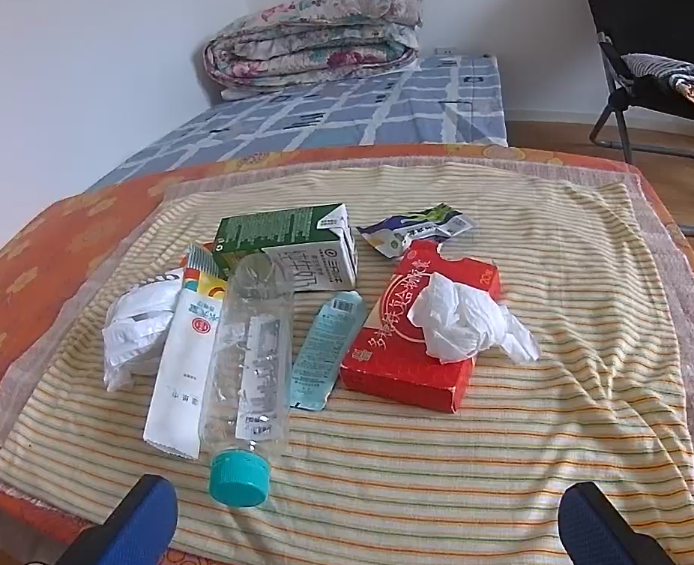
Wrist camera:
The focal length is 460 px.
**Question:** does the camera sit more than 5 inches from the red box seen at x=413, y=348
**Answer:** yep

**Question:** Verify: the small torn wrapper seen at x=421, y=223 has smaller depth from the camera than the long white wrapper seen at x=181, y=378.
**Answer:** nope

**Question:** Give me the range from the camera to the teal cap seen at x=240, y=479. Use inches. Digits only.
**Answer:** 8.4

